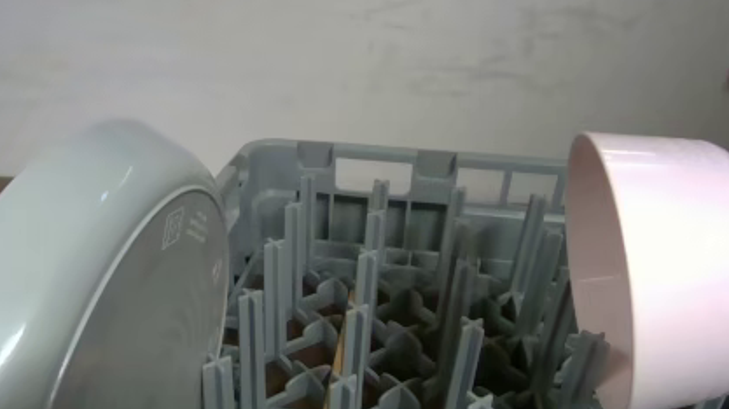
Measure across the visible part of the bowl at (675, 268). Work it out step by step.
Real size ≈ 9.9 cm
Edge pixels: (661, 138), (688, 404)
Size in the image = √((688 - 661)² + (404 - 138)²) = 267 px
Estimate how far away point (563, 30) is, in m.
0.52
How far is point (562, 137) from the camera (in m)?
0.57
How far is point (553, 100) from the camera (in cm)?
55.3
